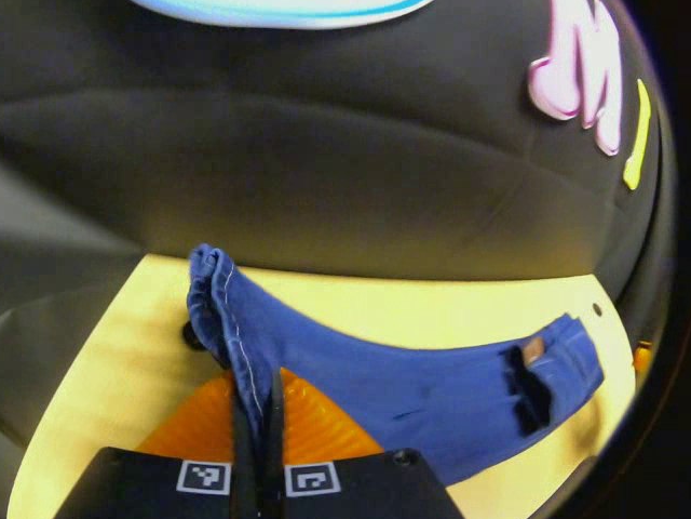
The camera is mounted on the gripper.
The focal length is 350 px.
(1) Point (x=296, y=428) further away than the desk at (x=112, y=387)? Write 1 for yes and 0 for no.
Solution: 0
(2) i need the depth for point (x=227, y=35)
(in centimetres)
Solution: approximately 19.5 cm
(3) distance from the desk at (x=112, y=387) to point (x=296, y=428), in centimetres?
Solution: approximately 30.3 cm
